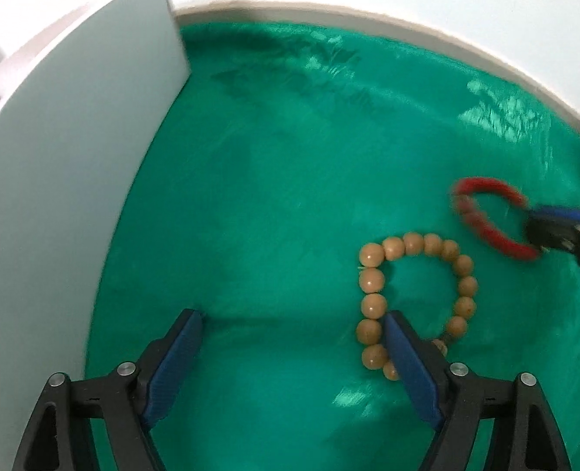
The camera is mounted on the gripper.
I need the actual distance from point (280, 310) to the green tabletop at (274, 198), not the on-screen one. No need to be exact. 2 inches
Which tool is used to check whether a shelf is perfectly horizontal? A spirit level
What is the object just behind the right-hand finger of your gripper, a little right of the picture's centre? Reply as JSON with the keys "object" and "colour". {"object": "beaded bracelet", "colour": "tan"}
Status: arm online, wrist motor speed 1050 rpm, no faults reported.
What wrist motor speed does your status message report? The reported wrist motor speed is 1050 rpm.
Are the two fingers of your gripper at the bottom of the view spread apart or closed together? Spread apart
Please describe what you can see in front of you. I see a glossy green surface bordered by pale grey or white edges at the left and top. A loop of tan beads lies on the right side, with a blurry red ring beside it next to a dark blue and black object at the right edge. My two gripper fingers with dark blue pads reach in from the bottom.
